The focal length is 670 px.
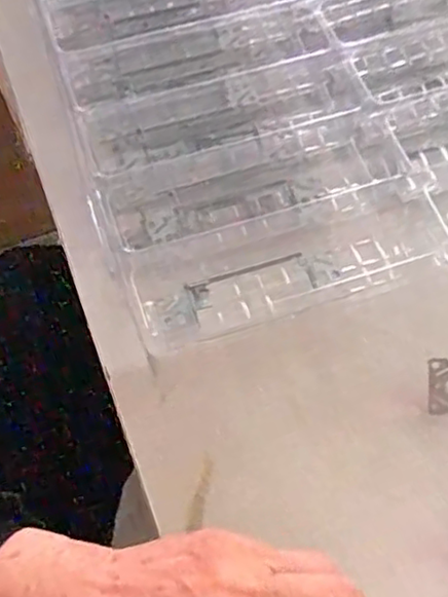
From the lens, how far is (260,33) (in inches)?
18.35

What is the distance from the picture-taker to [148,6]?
47.9 centimetres

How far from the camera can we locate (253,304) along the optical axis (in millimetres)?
376

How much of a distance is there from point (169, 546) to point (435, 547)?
0.142 metres

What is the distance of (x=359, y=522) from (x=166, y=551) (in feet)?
0.366

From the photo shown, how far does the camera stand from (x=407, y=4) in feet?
1.596

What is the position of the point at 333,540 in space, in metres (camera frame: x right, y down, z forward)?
(0.057, 0.127, 0.337)

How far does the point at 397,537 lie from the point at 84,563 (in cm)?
16.1

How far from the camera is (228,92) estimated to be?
0.432m

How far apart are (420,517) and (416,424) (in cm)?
5.2

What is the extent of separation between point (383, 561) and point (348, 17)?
14.15 inches

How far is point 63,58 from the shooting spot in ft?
1.455

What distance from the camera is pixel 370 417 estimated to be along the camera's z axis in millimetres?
373

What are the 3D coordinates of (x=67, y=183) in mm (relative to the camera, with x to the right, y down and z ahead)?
(-97, -70, 421)

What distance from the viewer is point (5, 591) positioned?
269 millimetres

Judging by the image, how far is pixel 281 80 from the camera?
438mm

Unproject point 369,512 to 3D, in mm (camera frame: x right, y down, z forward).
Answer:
(77, 114, 346)

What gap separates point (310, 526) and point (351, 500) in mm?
27
